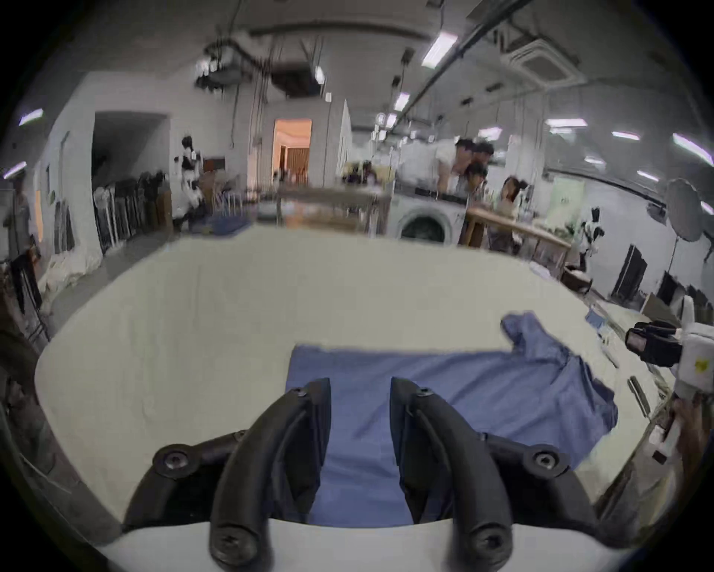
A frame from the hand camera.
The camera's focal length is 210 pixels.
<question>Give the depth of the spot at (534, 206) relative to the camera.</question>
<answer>About 465.1 cm.</answer>
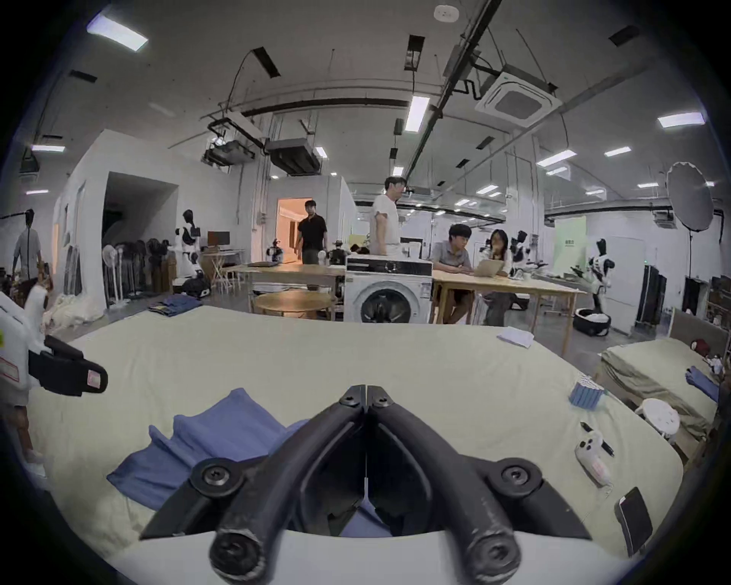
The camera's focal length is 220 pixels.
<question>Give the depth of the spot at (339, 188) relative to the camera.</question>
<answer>About 589.9 cm.</answer>
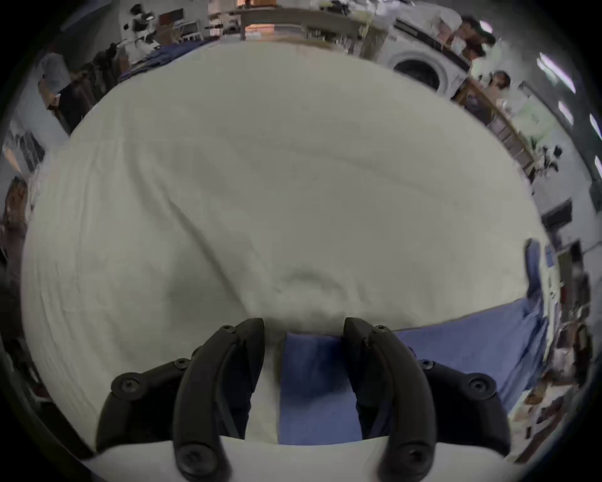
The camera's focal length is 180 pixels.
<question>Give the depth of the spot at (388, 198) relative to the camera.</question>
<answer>About 15.1 cm.</answer>
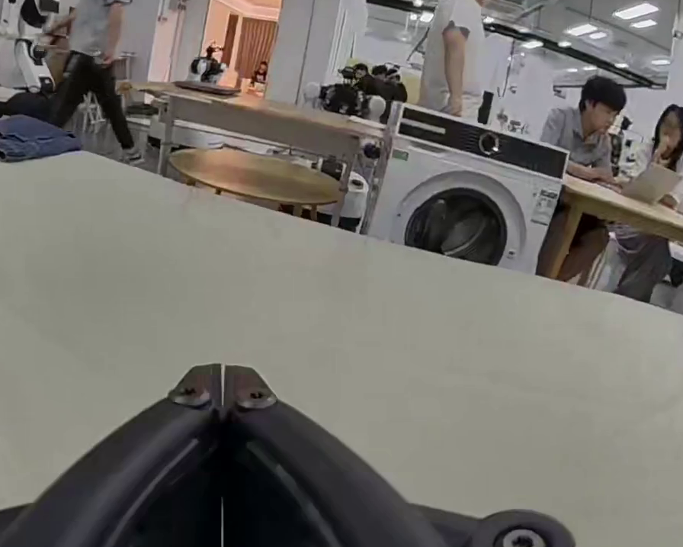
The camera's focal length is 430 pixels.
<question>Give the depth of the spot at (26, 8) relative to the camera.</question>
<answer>About 230.7 cm.</answer>
